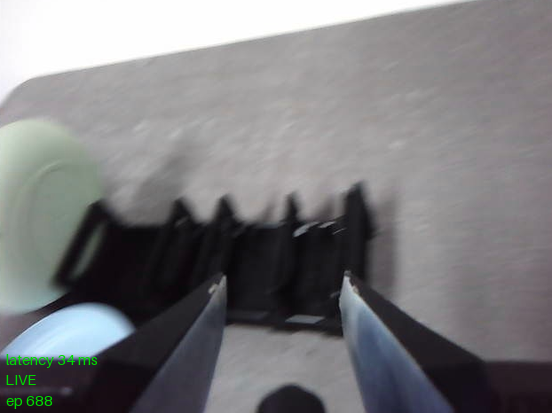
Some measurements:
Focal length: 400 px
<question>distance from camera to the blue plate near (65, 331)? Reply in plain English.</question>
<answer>It's 0.448 meters away.</answer>
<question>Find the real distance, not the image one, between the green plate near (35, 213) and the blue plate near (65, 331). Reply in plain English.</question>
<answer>They're about 0.138 meters apart.</answer>
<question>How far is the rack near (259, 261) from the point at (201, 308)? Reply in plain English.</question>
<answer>Somewhere around 0.321 meters.</answer>
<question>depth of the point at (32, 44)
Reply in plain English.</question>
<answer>Maybe 0.836 meters.</answer>
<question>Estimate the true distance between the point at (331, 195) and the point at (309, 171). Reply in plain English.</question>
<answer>0.050 meters</answer>
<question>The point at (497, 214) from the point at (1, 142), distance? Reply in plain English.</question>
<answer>Roughly 0.474 meters.</answer>
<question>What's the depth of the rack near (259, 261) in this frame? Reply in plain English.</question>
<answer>About 0.420 meters.</answer>
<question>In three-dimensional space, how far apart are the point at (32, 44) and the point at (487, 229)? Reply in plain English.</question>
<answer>Roughly 0.912 meters in a straight line.</answer>
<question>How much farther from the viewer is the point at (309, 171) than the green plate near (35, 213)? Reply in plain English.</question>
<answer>Approximately 0.081 meters.</answer>
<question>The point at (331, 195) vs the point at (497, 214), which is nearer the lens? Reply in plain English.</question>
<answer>That's the point at (497, 214).</answer>
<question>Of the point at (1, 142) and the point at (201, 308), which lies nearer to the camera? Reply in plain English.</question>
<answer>The point at (201, 308) is closer to the camera.</answer>
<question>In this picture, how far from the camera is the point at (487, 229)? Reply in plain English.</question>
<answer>It's roughly 0.373 meters from the lens.</answer>
